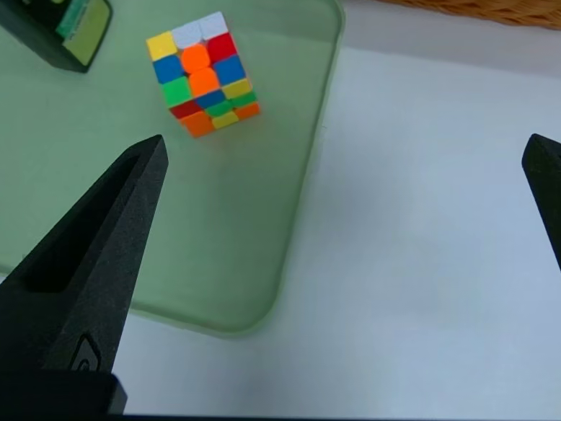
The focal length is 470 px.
[request] left or right: which way does the tray at (57, 121) go to reach the multicoloured cube at (208, 90)?
[reply] right
[request] Is the multicoloured cube at (208, 90) narrow enough relative to a 9 centimetres gripper opening? True or false?
[reply] true
